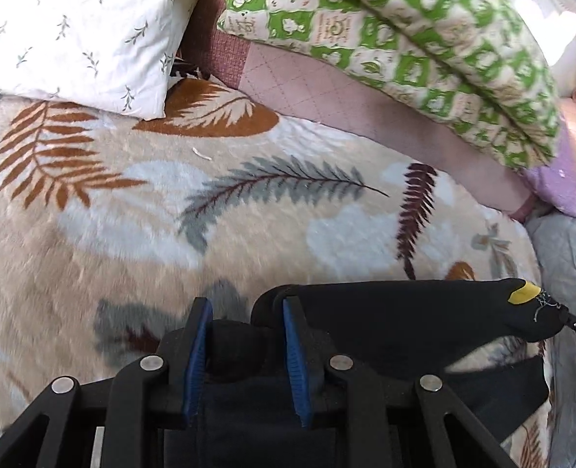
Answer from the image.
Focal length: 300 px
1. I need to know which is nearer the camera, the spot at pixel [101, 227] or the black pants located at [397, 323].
The nearer one is the black pants located at [397, 323].
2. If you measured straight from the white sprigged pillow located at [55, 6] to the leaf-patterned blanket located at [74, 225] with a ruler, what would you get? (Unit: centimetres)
My estimate is 22.1 cm.
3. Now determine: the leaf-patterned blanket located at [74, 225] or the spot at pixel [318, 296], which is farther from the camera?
Probably the leaf-patterned blanket located at [74, 225].
